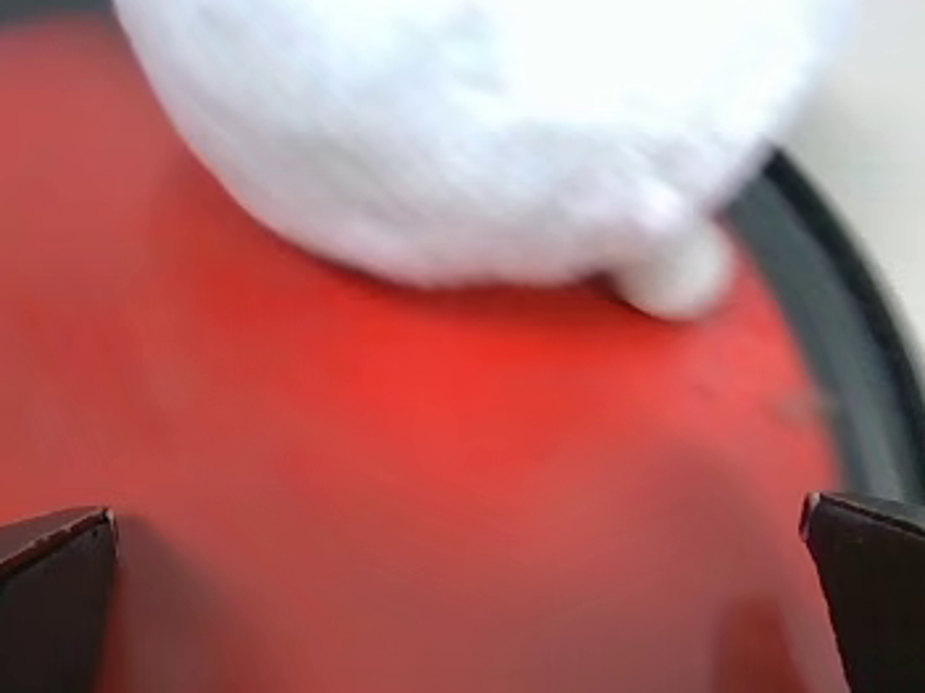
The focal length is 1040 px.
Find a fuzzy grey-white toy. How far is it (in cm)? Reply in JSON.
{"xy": [480, 38], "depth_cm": 9.5}
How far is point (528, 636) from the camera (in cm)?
10.5
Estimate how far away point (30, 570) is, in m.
0.081
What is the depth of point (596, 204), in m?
0.108
